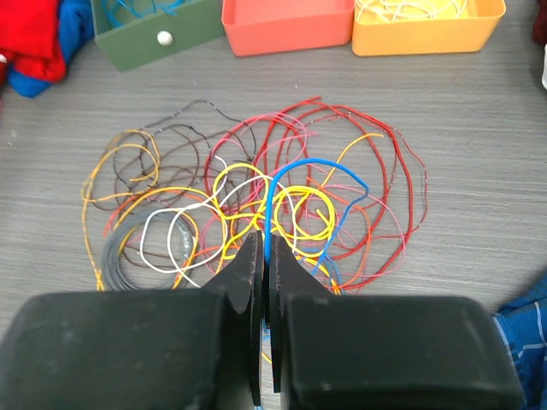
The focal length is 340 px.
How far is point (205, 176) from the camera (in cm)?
44.3
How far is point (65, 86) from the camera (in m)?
0.535
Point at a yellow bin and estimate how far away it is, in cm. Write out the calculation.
Pixel: (466, 33)
Edges: (353, 30), (496, 25)
Size in pixels = √((496 − 353)² + (30 − 25)²) = 143 px
True size ≈ 17.4 cm
Depth = focal length × true size ÷ size in pixels = 340 × 17.4 ÷ 143 = 41.4 cm
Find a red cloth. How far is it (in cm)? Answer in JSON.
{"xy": [29, 21], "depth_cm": 49.6}
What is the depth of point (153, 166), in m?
0.460
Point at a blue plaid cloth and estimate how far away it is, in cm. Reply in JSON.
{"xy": [528, 309], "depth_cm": 31.4}
